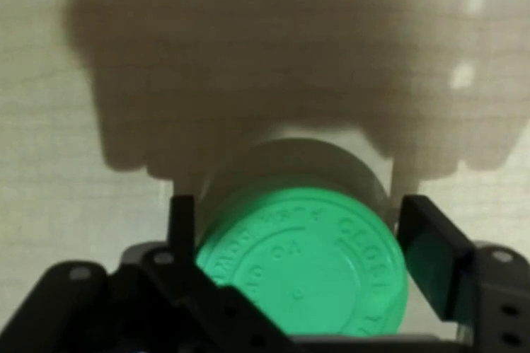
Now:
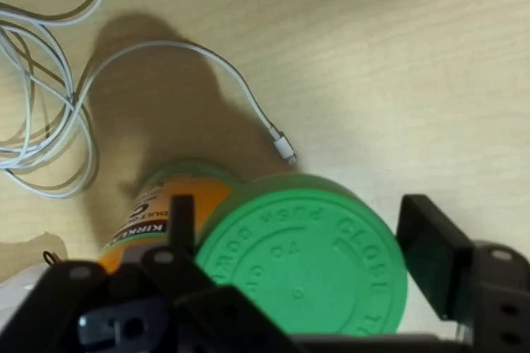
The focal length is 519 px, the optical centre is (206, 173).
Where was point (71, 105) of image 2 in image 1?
out of view
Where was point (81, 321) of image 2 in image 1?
on the gripper
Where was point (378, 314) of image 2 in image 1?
moved
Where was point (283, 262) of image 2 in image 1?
moved
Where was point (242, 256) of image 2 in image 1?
moved
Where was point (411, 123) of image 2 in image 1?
hidden
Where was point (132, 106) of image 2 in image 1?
out of view
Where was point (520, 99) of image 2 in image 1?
hidden
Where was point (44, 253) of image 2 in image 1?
out of view
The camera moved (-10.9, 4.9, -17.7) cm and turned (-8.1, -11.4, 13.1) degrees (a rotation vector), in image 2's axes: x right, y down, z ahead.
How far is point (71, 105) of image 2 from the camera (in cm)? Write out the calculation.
Same point in image 1: out of view, so can't triangulate
Depth by eye ≈ 38.0 cm
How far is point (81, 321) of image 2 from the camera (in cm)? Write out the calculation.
Same point in image 1: it moves with the camera, so can't triangulate
Depth by eye ≈ 10.3 cm
